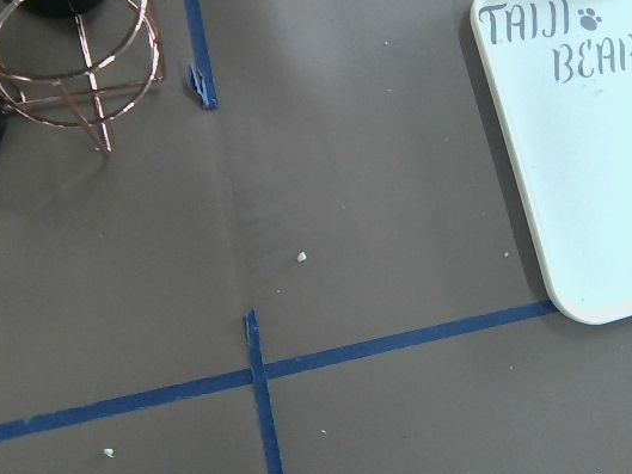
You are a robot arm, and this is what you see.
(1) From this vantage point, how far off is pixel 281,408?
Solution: Close to 34.6cm.
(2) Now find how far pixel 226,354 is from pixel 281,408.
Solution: Straight line: 4.8cm.
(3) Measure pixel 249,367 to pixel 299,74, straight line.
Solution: Around 20.0cm, point to point.
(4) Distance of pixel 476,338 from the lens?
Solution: 37.9cm from the camera.
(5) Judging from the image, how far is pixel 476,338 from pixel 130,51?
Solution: The distance is about 30.0cm.
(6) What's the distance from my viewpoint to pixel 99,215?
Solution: The camera is 34.4cm from pixel 99,215.
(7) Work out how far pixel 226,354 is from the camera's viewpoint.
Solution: Looks like 34.5cm.
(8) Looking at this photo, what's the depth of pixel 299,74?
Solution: Somewhere near 38.4cm.
